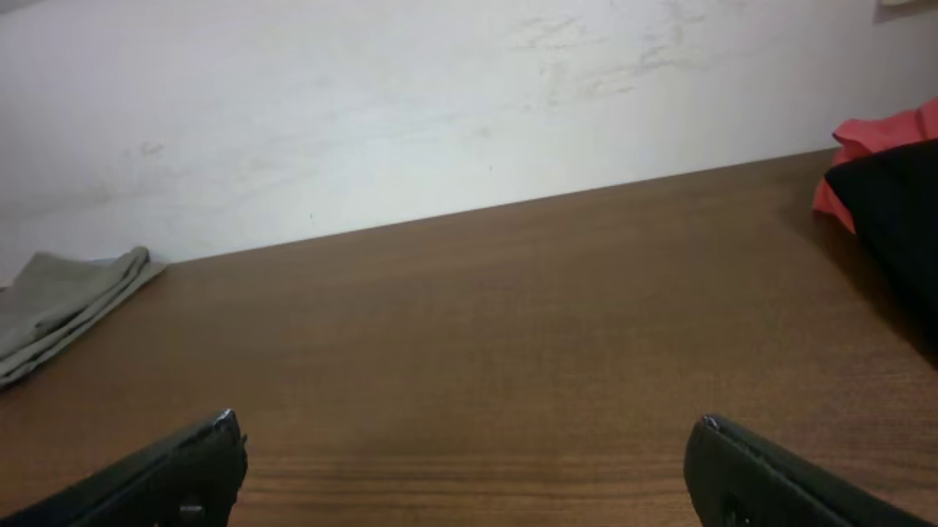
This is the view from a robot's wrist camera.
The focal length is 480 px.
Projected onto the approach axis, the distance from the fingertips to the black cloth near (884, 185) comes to 12 in.
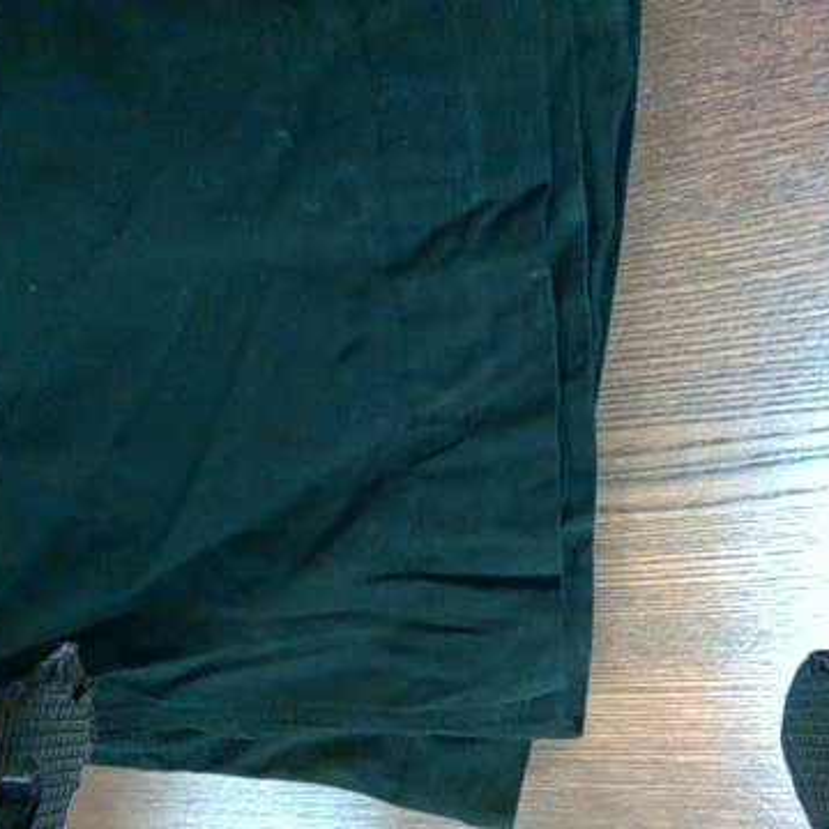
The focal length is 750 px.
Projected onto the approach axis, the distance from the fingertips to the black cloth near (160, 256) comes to 7 in.
